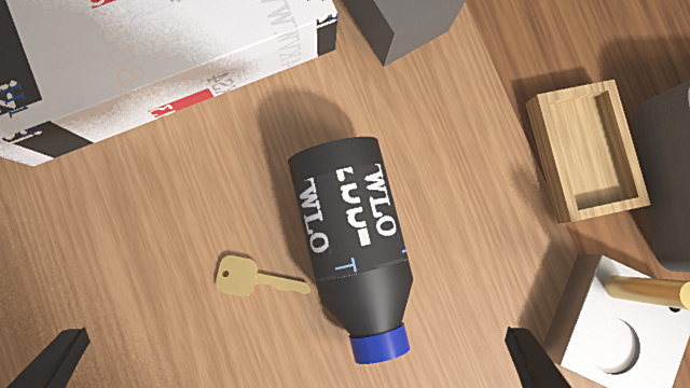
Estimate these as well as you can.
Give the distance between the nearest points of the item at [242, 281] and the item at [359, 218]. 12 millimeters
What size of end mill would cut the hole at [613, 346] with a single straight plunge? 30 millimeters
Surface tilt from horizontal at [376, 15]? 89°
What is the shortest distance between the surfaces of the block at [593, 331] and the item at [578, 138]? 20 millimeters
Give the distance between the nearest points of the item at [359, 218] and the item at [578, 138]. 99 millimeters
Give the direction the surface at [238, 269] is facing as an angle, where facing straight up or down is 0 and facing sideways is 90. 0°
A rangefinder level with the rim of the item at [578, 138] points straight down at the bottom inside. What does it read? 11 millimeters
